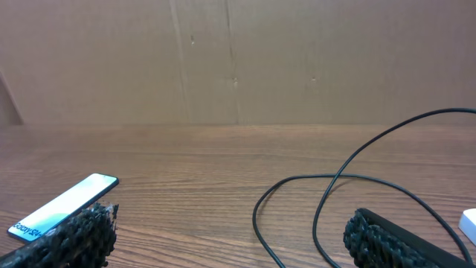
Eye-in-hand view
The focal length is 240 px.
The TCP must translate sideways to align with the phone @ x=86, y=192, by 10.7 inches to the left.
The camera's distance to the phone @ x=86, y=192 comes out to 17.1 inches.
